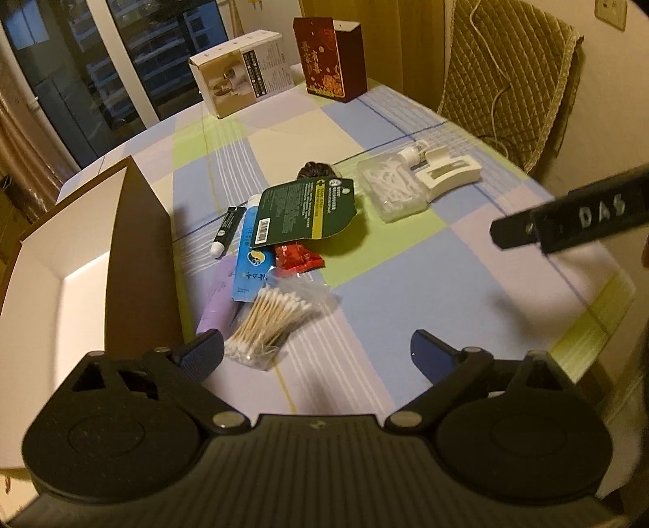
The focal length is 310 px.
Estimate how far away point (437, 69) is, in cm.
79.5
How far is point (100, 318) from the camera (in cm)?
28.4
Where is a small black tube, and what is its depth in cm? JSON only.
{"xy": [224, 232], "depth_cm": 32.5}
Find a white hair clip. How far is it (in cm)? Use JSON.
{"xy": [448, 175], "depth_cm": 31.2}
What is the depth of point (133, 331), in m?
0.18
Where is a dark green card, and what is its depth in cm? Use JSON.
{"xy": [304, 211], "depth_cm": 29.5}
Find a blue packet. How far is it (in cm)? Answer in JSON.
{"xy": [251, 264], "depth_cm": 28.5}
